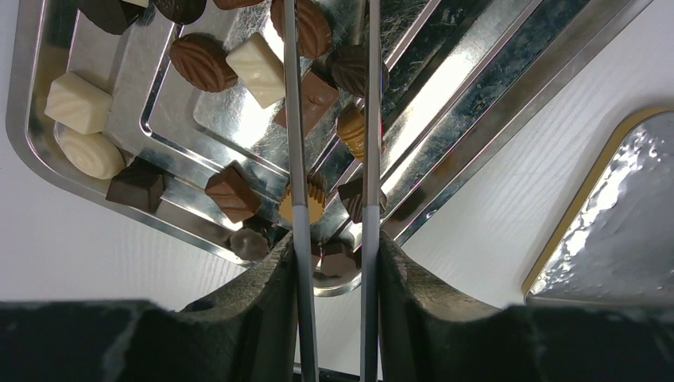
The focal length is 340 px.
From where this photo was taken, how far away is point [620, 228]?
Its depth is about 10.0 in.
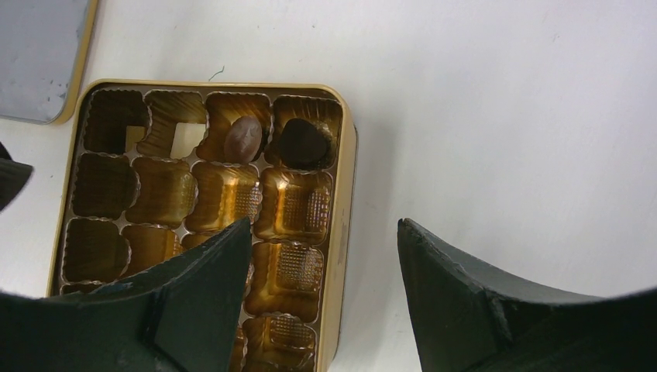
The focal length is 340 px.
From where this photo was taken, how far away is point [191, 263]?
Its depth is about 3.6 in.
